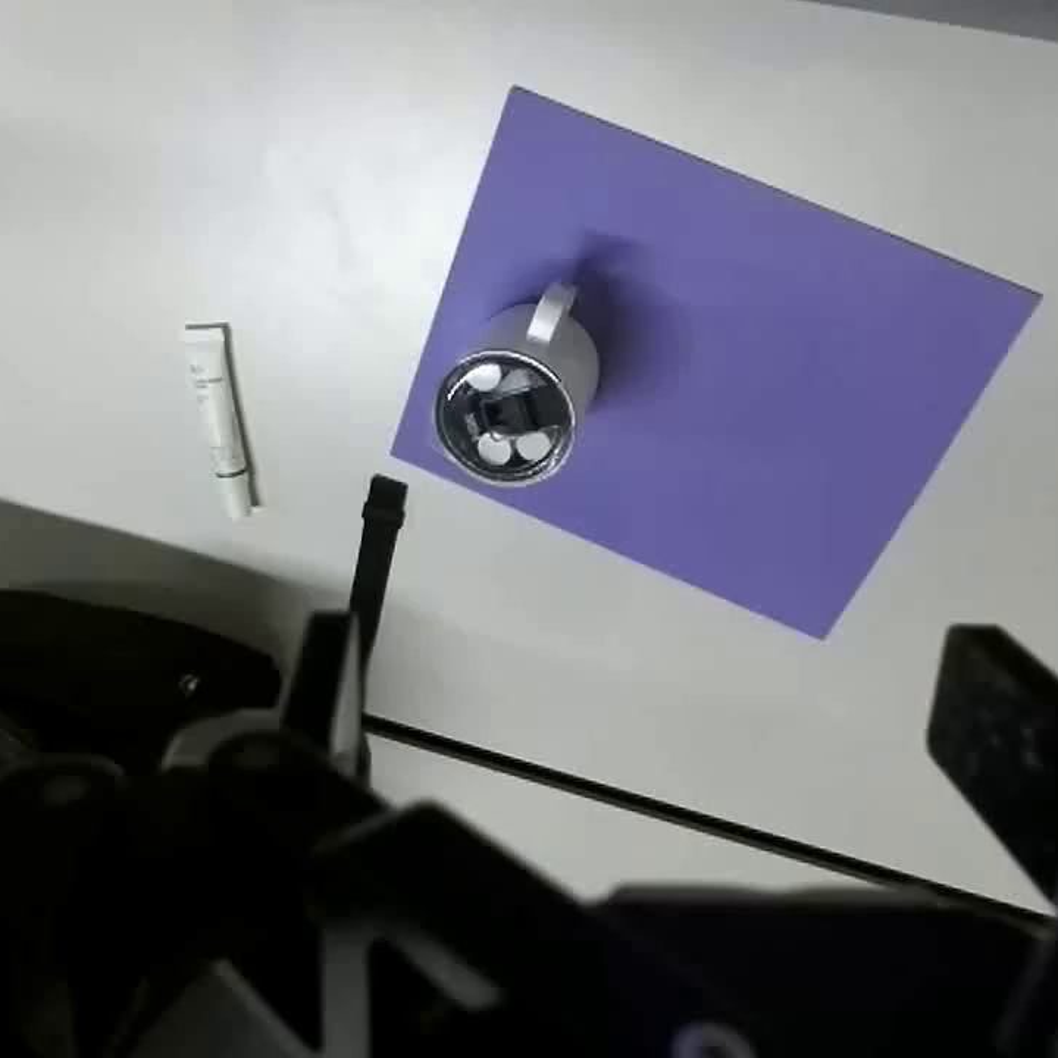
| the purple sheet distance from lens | 65.5 cm |
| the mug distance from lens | 62.3 cm |
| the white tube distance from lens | 75.7 cm |
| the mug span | 11.4 cm |
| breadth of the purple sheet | 32.6 cm |
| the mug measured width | 7.5 cm |
